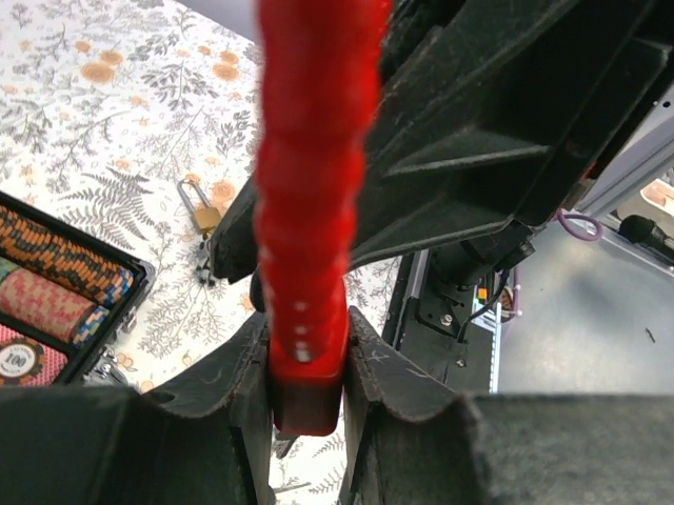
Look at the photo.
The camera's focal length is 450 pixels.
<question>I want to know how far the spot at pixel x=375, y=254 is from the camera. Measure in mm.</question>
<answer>~104 mm</answer>
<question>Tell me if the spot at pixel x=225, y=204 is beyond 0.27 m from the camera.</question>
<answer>Yes</answer>
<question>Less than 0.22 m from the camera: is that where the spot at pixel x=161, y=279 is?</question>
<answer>No</answer>
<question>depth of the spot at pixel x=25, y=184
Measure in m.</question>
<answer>~0.454 m</answer>
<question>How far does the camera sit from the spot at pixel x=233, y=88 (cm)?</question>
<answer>~66.9 cm</answer>
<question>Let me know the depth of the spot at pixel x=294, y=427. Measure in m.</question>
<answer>~0.118 m</answer>
